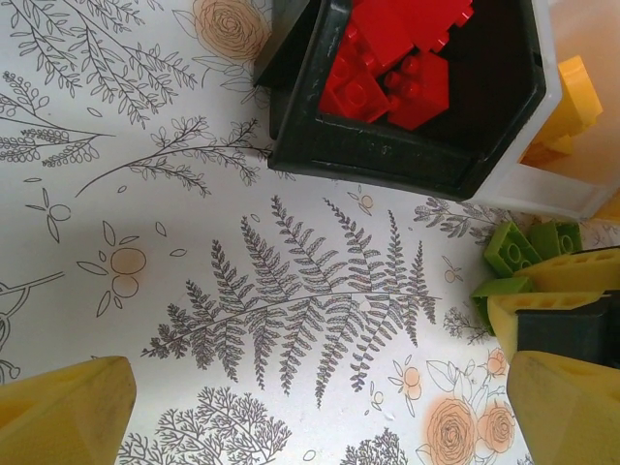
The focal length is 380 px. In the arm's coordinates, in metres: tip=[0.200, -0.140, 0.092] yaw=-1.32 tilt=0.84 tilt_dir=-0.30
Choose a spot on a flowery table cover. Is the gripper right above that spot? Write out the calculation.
Flowery table cover: at (292, 319)
Spot straight below the gripper: (225, 351)
Offset right in the picture ≈ 0.031 m
Offset up in the picture ≈ 0.014 m
Picture right, in the arm's axes = (cos(yaw), sin(yaw)) = (cos(-1.32), sin(-1.32)) = (0.248, -0.969)
Picture up, in the arm's axes = (-sin(yaw), cos(yaw)) = (0.969, 0.248)
Move = offset right × picture right + offset up × picture up = 0.031 × (0.248, -0.969) + 0.014 × (0.969, 0.248) = (0.021, -0.027) m
New position = tip + move = (0.200, -0.140) + (0.021, -0.027) = (0.221, -0.167) m
Distance to move = √(0.021² + (-0.027)²) = 0.034 m
Lined up (within 0.02 m)? 0.034 ≥ 0.02, so no
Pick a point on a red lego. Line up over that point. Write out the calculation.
Red lego: at (418, 87)
Spot straight below the gripper: (225, 351)
Offset right in the picture ≈ 0.089 m
Offset up in the picture ≈ 0.135 m
Picture right, in the arm's axes = (cos(yaw), sin(yaw)) = (cos(-1.32), sin(-1.32)) = (0.248, -0.969)
Picture up, in the arm's axes = (-sin(yaw), cos(yaw)) = (0.969, 0.248)
Move = offset right × picture right + offset up × picture up = 0.089 × (0.248, -0.969) + 0.135 × (0.969, 0.248) = (0.153, -0.053) m
New position = tip + move = (0.200, -0.140) + (0.153, -0.053) = (0.353, -0.193) m
Distance to move = √(0.153² + (-0.053)²) = 0.162 m
Already lined up (within 0.02 m)? 0.162 ≥ 0.02, so no
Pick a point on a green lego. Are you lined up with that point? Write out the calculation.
Green lego: at (509, 252)
Spot straight below the gripper: (225, 351)
Offset right in the picture ≈ 0.190 m
Offset up in the picture ≈ 0.056 m
Picture right, in the arm's axes = (cos(yaw), sin(yaw)) = (cos(-1.32), sin(-1.32)) = (0.248, -0.969)
Picture up, in the arm's axes = (-sin(yaw), cos(yaw)) = (0.969, 0.248)
Move = offset right × picture right + offset up × picture up = 0.190 × (0.248, -0.969) + 0.056 × (0.969, 0.248) = (0.101, -0.170) m
New position = tip + move = (0.200, -0.140) + (0.101, -0.170) = (0.301, -0.310) m
Distance to move = √(0.101² + (-0.170)²) = 0.198 m
Lined up (within 0.02 m)? 0.198 ≥ 0.02, so no
